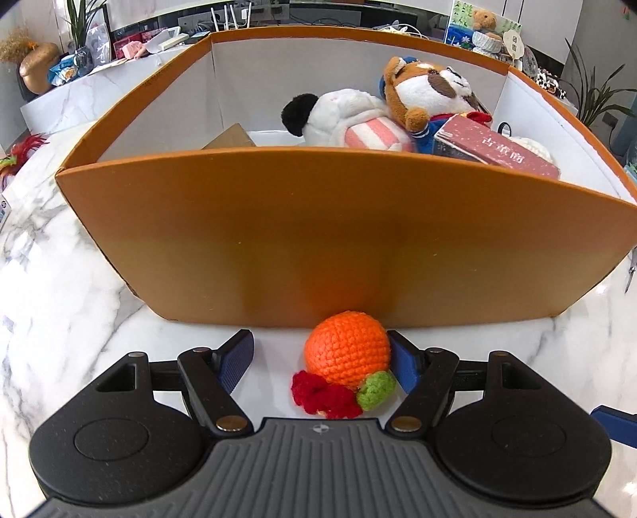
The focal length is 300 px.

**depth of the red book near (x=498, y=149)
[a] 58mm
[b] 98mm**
[b]

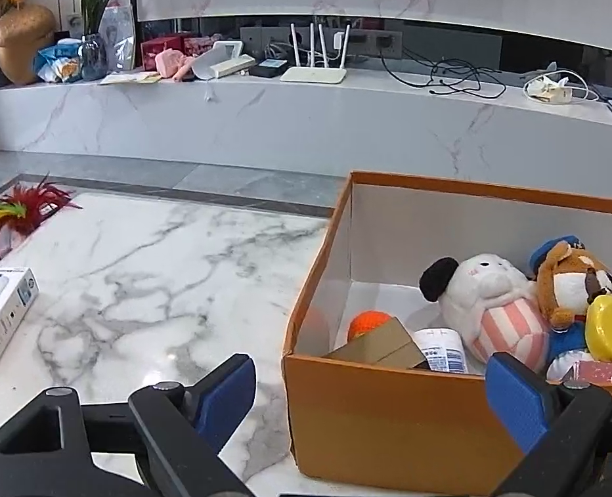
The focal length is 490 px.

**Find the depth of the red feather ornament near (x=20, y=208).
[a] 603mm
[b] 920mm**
[a]

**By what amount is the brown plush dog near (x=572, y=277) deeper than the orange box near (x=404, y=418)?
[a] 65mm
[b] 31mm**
[a]

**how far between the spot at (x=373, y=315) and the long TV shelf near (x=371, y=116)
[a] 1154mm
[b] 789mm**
[a]

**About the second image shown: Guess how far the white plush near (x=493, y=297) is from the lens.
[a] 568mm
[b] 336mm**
[b]

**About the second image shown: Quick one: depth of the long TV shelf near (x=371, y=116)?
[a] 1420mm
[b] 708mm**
[a]

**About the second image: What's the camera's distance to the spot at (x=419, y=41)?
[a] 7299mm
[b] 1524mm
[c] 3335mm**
[b]

